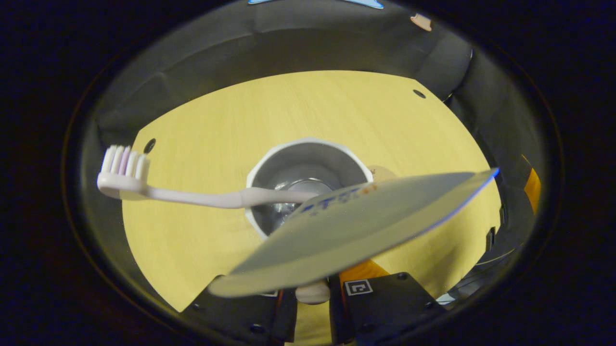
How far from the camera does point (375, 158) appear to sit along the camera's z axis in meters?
0.232

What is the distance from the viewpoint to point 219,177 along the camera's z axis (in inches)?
8.58

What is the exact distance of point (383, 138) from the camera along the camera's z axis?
0.823 feet

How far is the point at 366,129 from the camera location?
25.8 centimetres

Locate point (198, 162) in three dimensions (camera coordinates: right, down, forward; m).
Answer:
(-0.199, -0.027, 0.229)

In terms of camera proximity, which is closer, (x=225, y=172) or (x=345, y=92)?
(x=225, y=172)

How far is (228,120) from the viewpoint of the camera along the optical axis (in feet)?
0.881

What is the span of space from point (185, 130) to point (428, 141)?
21.88 inches

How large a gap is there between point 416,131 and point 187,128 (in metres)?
0.527

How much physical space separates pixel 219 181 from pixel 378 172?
9.82 inches

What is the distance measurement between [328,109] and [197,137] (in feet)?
0.918

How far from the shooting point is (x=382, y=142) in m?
0.247

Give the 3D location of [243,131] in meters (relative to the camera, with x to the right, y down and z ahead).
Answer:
(-0.117, -0.091, 0.254)

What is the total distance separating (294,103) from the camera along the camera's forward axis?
0.932 feet

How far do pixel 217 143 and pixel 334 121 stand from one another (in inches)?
8.72

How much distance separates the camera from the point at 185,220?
18.9 cm

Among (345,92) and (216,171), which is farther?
(345,92)

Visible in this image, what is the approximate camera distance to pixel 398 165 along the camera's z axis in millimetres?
228

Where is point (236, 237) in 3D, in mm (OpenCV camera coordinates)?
(-102, 100, 187)

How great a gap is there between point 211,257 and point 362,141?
329mm
